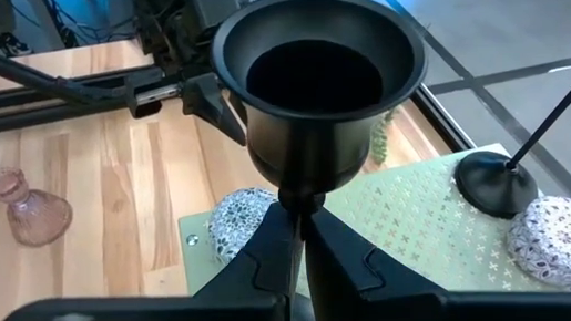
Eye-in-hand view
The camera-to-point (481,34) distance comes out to 7.3 feet.
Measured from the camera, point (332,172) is 0.3 feet away.
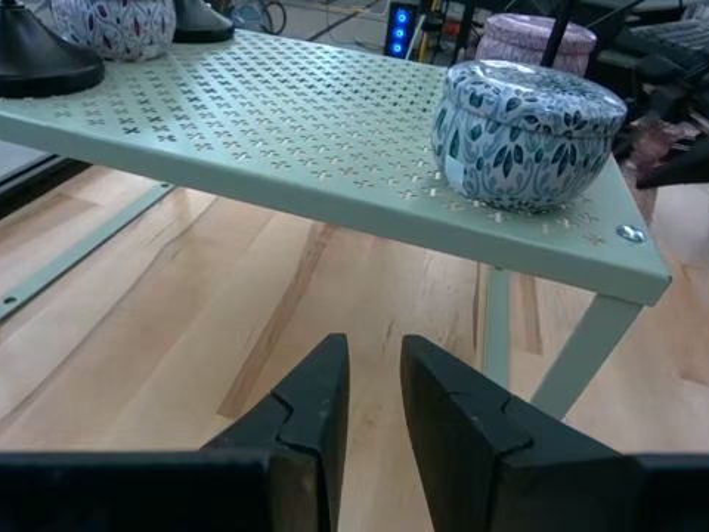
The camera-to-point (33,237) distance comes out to 1.0 feet.
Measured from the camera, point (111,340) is 0.8 feet away.
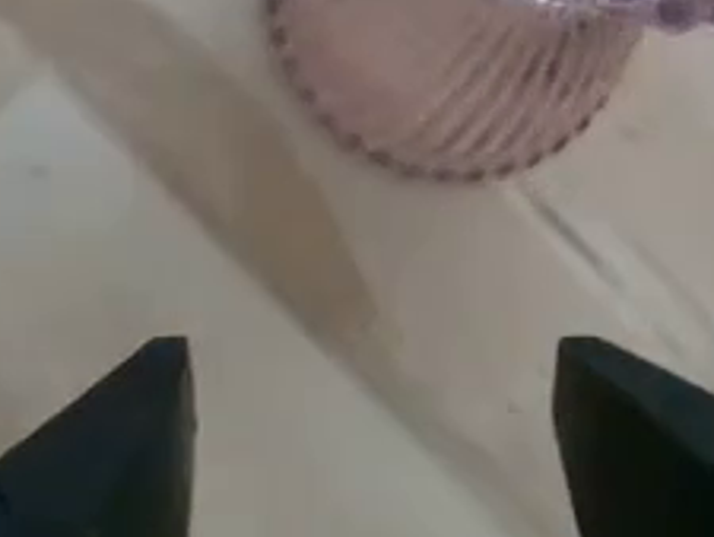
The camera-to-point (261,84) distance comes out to 0.6 feet.
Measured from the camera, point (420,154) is 0.6 feet away.
